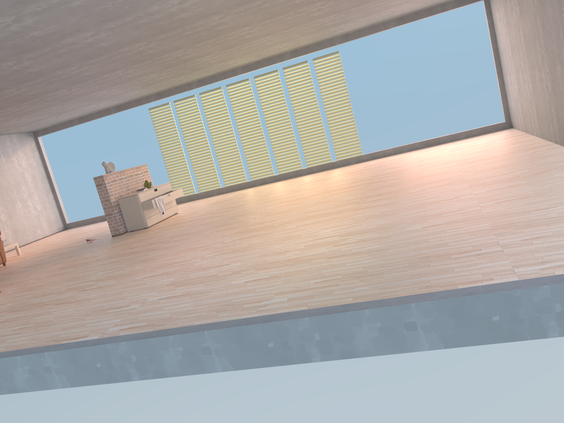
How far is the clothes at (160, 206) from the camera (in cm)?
842.6
